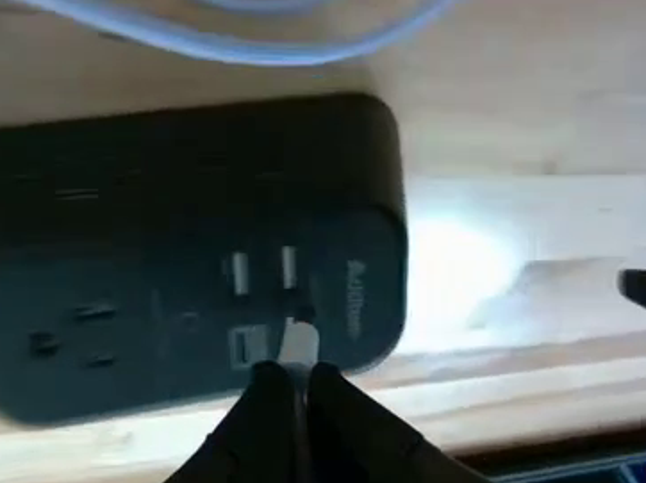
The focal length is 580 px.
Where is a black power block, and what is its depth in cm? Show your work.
Pixel: (150, 232)
Endpoints: (153, 113), (182, 401)
Span in the image = √((182 - 153)² + (401 - 113)²) = 289 px
Real span ≈ 7.7 cm
Depth = focal length · real span / span in the image = 580 · 7.7 / 289 = 15.5 cm
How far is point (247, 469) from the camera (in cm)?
6.6
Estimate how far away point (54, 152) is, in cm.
14.8
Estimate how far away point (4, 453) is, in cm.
28.1
